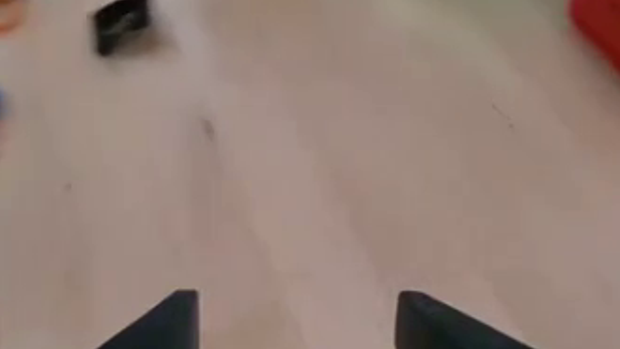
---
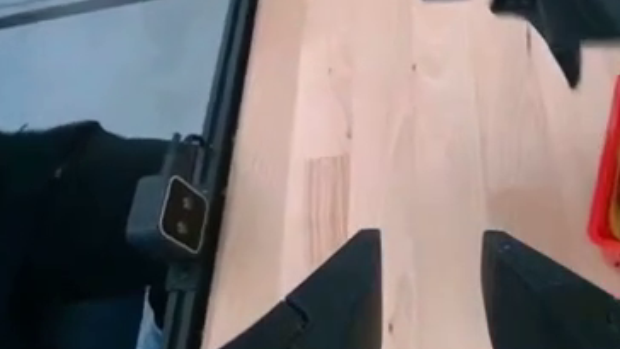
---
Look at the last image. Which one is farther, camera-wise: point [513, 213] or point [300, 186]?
point [300, 186]
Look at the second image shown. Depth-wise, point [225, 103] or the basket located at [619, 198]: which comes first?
the basket located at [619, 198]
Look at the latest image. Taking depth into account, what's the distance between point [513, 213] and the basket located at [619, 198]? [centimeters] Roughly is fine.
approximately 6 cm
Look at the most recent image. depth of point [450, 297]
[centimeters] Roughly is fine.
approximately 33 cm
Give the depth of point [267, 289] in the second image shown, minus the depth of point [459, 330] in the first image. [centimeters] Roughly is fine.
28 cm
